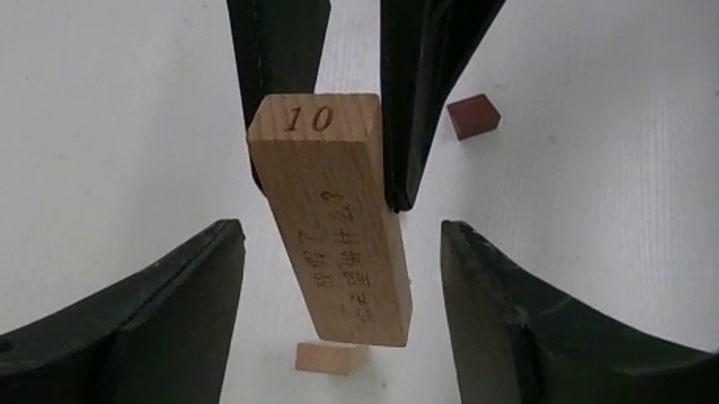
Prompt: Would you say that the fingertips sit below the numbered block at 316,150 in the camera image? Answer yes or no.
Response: yes

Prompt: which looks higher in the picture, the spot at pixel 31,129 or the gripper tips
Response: the spot at pixel 31,129

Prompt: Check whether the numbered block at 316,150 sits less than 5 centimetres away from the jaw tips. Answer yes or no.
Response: yes

